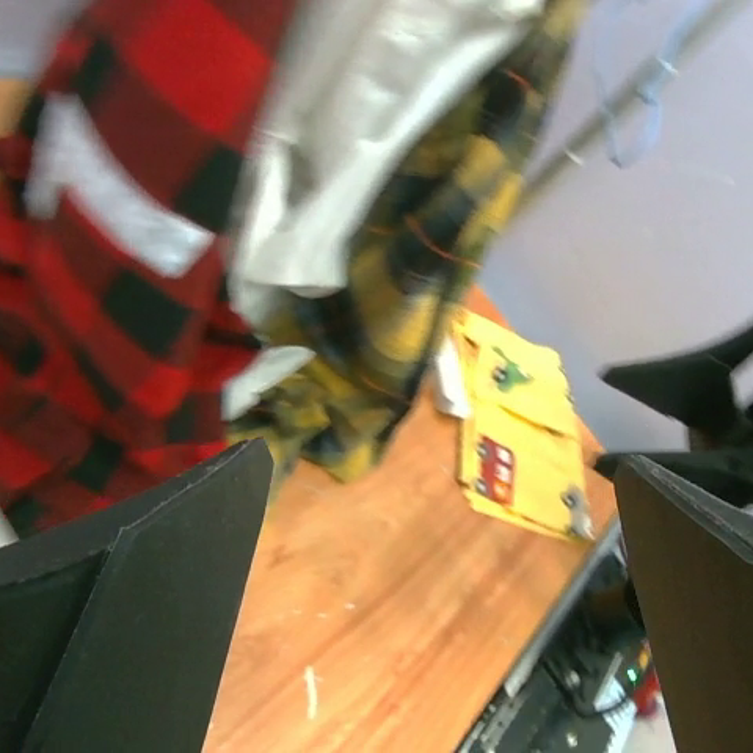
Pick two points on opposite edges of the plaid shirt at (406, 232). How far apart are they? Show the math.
Physical size ≈ 32.2 cm
Edges: (282, 470), (491, 71)
Size in the image = √((491 − 282)² + (470 − 71)²) = 450 px
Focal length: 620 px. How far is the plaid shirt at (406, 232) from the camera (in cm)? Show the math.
Depth = focal length × physical size ÷ size in the image = 620 × 32.2 ÷ 450 = 44.4 cm
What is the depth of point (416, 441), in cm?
63.6
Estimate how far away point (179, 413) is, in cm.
35.1
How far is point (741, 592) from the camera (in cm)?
8.4
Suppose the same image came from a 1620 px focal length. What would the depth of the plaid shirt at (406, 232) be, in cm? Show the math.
Depth = focal length × physical size ÷ size in the image = 1620 × 32.2 ÷ 450 = 115.9 cm
